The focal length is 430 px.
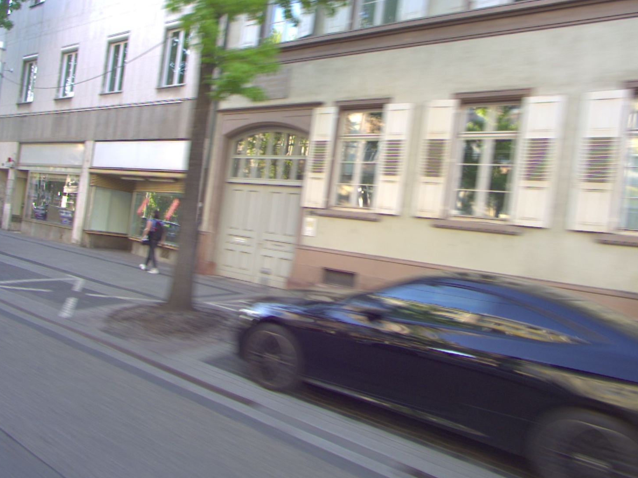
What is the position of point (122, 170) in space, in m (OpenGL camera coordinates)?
(-6.63, 2.24, -14.64)

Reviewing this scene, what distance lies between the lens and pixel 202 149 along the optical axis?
6.59 m

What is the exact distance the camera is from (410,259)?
907cm

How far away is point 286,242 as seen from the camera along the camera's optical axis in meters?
11.3

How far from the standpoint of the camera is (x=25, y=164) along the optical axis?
18.7 m

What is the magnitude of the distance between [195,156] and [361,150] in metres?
4.63

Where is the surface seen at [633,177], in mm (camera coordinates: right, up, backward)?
(5662, 1065, -7704)

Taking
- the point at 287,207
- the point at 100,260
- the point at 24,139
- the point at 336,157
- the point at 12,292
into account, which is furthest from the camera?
the point at 24,139

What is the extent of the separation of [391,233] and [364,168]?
6.13 feet

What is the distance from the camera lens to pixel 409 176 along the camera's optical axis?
9214mm

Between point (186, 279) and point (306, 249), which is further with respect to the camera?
point (306, 249)

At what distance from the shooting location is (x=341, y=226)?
395 inches

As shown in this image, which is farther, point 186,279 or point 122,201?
point 122,201

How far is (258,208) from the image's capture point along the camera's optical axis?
11.9 meters

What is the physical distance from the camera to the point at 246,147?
12292 mm

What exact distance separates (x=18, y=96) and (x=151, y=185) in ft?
32.7

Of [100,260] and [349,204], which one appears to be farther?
[100,260]

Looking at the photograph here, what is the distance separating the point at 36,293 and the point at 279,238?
215 inches

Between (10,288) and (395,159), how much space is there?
7996 millimetres

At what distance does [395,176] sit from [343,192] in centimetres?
190

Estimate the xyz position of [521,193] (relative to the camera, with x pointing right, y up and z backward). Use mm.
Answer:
(3752, 810, -7943)

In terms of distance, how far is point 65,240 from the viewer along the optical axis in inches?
646

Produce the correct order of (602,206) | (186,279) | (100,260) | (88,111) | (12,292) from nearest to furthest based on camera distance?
(186,279) < (602,206) < (12,292) < (100,260) < (88,111)
